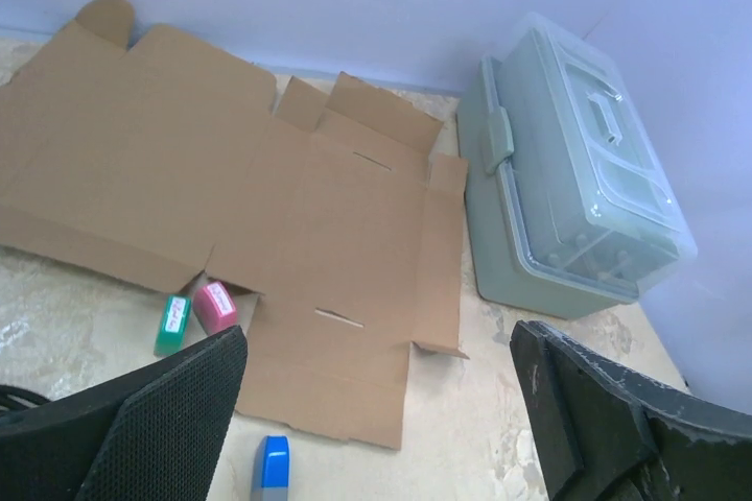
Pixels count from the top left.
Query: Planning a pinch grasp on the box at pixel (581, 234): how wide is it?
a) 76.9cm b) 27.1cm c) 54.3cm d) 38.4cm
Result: b
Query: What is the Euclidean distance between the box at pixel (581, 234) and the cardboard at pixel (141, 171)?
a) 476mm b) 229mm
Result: a
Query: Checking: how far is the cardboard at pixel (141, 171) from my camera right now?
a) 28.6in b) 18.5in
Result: b
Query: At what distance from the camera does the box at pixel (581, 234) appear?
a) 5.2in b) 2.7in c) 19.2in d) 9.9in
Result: c
